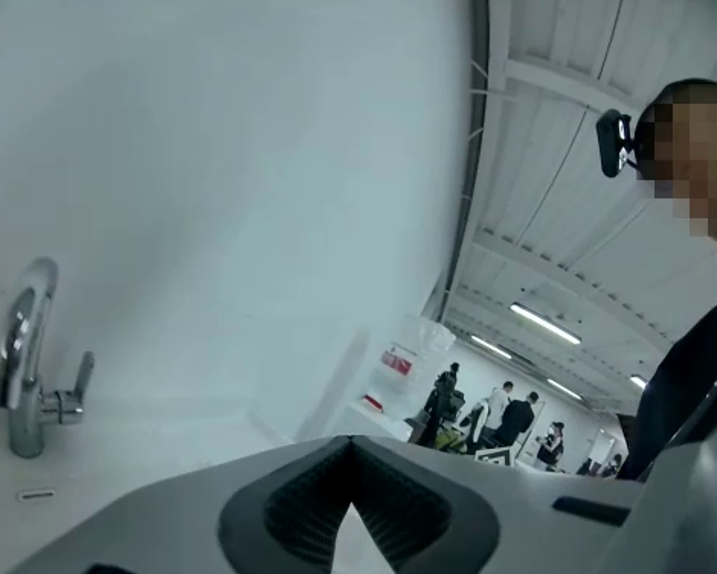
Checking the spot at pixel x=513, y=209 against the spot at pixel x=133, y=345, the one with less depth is the spot at pixel x=133, y=345.
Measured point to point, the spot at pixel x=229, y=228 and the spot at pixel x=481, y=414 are 3.96 m apart.
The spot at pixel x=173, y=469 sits 0.25 m from the camera.
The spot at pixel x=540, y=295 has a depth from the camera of 3.01 m.
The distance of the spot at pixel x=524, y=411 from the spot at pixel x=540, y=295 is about 1.86 m.
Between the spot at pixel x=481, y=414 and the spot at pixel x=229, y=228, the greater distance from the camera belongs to the spot at pixel x=481, y=414.
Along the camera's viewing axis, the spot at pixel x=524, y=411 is 2.96 m out.
